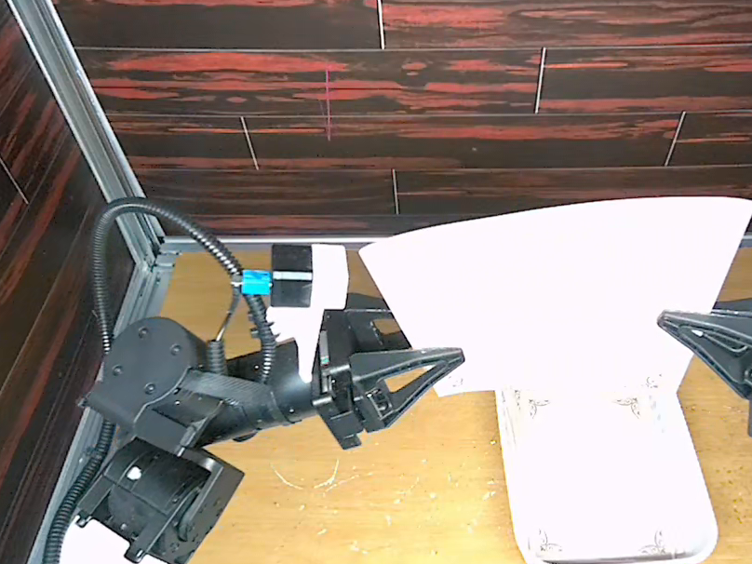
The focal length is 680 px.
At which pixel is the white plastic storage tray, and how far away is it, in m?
(609, 480), 0.866 m
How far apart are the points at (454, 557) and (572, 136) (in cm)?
66.0
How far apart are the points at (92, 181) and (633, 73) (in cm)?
85.7
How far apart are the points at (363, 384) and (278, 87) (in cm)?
69.4
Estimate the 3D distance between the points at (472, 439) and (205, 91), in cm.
65.0
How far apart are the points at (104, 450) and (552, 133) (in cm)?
81.8
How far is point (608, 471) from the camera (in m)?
0.876
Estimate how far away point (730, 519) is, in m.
0.907
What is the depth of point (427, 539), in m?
0.893
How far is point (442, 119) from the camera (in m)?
1.045
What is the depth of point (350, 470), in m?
0.953
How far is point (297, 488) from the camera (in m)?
0.938
